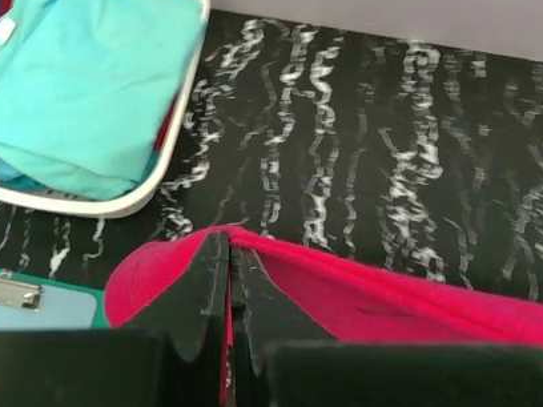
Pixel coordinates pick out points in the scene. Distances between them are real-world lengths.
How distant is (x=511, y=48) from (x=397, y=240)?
0.336 metres

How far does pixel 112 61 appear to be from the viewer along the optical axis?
538mm

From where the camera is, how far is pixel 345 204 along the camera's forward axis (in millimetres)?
630

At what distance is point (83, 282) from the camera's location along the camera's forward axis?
0.569 metres

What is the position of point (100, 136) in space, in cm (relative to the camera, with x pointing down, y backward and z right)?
(-6.8, -51.0, -17.2)

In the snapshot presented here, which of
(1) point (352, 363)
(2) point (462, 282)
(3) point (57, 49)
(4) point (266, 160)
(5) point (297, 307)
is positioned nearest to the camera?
(1) point (352, 363)

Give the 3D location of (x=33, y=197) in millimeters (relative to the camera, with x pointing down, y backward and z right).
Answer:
(-6, -510, -241)

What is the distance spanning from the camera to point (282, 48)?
0.716 meters

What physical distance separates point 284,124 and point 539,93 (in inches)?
13.89

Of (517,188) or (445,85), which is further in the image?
(445,85)

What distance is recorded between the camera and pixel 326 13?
71.6 cm

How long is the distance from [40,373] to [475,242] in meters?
0.642

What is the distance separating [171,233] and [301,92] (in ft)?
0.841

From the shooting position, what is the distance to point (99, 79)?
0.529m

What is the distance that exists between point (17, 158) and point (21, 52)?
0.122 meters

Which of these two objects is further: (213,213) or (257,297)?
(213,213)

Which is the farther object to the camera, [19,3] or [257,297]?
[19,3]

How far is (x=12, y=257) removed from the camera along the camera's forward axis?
57.3 cm

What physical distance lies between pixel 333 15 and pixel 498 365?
0.736 m

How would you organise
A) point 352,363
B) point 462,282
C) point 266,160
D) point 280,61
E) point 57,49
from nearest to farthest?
point 352,363 → point 57,49 → point 462,282 → point 266,160 → point 280,61

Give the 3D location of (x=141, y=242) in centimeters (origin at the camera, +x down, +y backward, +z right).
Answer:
(4.5, -59.2, -15.0)

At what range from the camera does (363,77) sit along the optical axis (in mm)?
706

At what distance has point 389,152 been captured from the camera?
2.176 ft
